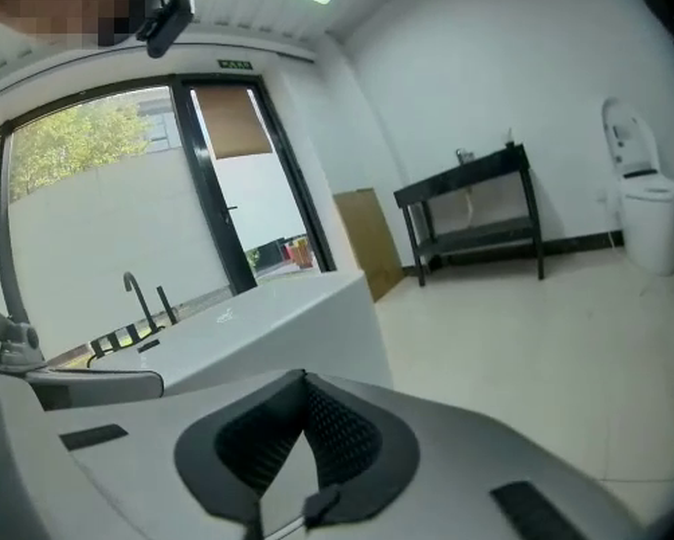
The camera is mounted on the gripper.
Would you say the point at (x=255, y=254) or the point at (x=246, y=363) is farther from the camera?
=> the point at (x=255, y=254)
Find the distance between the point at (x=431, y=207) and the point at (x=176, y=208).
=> 2.20 m
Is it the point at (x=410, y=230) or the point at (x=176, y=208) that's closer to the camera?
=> the point at (x=176, y=208)
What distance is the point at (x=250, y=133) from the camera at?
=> 1.54 m
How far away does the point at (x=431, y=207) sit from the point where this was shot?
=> 1.88 m
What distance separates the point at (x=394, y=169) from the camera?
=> 1.80 m
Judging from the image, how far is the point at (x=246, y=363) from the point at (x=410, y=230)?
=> 1.62 m
